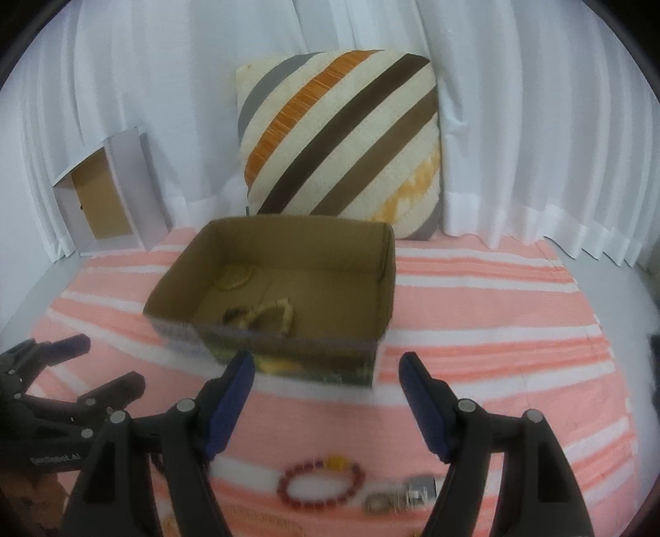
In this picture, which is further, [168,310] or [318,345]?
[168,310]

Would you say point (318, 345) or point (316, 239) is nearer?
point (318, 345)

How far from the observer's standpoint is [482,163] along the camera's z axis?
1.203 ft

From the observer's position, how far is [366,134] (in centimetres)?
35.6

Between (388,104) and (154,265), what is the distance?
0.56 metres

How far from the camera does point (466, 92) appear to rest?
0.29 metres

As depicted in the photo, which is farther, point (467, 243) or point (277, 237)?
point (467, 243)

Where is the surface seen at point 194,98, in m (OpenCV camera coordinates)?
(-0.254, -0.359, 0.341)

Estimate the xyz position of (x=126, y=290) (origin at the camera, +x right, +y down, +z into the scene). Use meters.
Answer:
(-0.412, 0.011, 0.407)

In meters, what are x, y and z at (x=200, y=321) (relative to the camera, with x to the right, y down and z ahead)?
(-0.179, 0.052, 0.331)

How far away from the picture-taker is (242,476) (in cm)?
17.9

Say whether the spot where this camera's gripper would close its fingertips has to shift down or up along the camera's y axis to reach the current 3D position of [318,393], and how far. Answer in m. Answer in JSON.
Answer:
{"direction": "down", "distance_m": 0.077}

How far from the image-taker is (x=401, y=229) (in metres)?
0.44

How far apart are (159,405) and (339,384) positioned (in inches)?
8.59

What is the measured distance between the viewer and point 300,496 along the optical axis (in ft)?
0.54

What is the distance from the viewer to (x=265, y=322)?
1.061 ft

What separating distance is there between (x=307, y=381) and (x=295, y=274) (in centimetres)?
18.6

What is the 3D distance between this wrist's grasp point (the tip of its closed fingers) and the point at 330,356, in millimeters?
86

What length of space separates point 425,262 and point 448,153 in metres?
0.21

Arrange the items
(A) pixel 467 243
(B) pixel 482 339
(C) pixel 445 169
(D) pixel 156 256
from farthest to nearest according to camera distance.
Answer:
(D) pixel 156 256 → (A) pixel 467 243 → (C) pixel 445 169 → (B) pixel 482 339

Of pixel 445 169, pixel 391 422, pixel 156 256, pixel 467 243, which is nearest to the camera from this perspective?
pixel 391 422

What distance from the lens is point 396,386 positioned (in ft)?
0.81

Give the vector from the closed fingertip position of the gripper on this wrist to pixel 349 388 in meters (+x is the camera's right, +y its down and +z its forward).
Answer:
(0.024, 0.072, 0.121)

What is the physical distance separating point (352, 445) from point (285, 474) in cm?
6.9

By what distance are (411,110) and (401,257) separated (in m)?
0.26

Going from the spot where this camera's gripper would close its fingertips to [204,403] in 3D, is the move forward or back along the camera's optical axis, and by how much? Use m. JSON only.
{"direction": "back", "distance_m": 0.057}

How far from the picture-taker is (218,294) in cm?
37.0
